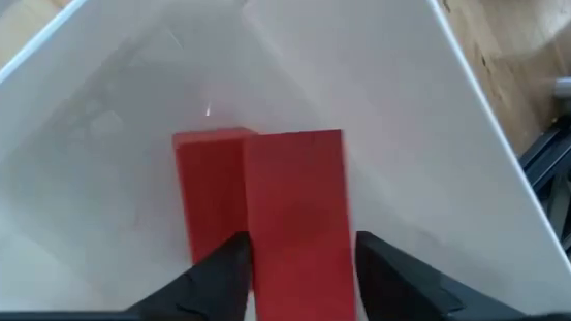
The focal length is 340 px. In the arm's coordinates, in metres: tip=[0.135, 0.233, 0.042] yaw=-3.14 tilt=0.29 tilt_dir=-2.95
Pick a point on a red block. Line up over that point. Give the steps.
Red block: pixel (296, 223)
Spot straight below the gripper: (304, 244)
Error right in the image ≈ -0.008 m
Error up in the image ≈ 0.013 m
Image right, in the arm's axes = (cos(yaw), sin(yaw)) = (cos(-3.14), sin(-3.14)) = (-1.000, -0.002)
Image up, in the arm's axes = (-sin(yaw), cos(yaw)) = (0.002, -1.000)
Move = error right × image right + error up × image up = -0.008 × (-1.000, -0.002) + 0.013 × (0.002, -1.000) = (0.008, -0.013) m
Goal = tip + move = (0.135, 0.233) + (0.008, -0.013) = (0.143, 0.220) m
Distance to move = √(0.008² + (-0.013)²) = 0.015 m
Lined up before the move (within 0.02 m)? 0.015 < 0.02, so yes
